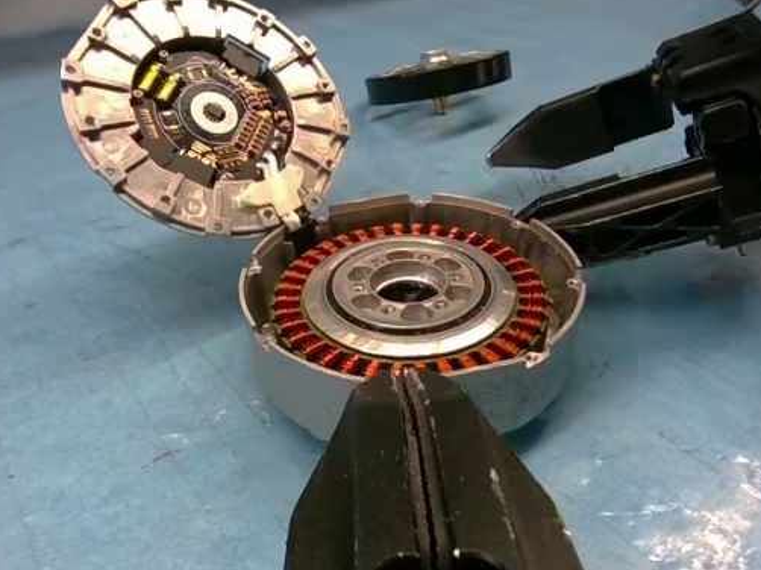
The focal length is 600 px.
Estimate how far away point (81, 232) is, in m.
0.25
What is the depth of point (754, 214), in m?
0.17
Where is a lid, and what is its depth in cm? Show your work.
Pixel: (203, 108)
Edge pixels: (85, 31), (324, 193)
Size in pixels = sqrt((324 - 85)^2 + (193 - 31)^2) = 289 px
Physical size: about 8.9 cm
Distance = focal length * physical size / size in pixels = 600 * 8.9 / 289 = 18.5 cm
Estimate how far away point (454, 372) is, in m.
0.14
